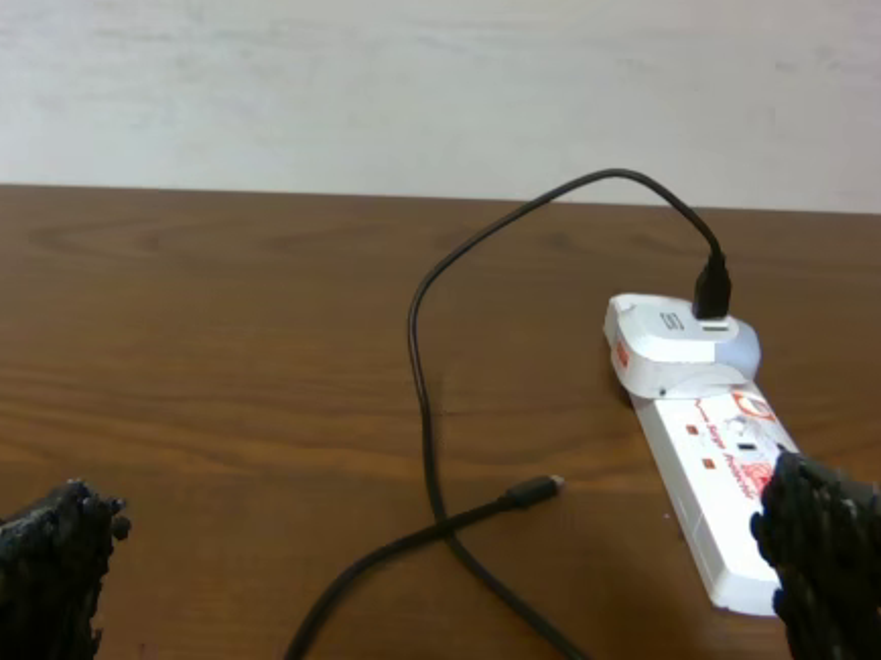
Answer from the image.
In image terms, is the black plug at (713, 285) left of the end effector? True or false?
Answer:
false
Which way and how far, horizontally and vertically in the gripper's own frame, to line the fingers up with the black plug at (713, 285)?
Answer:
right by 6.0 in, then down by 2.6 in
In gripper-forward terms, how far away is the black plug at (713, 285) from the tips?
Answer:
9.2 in
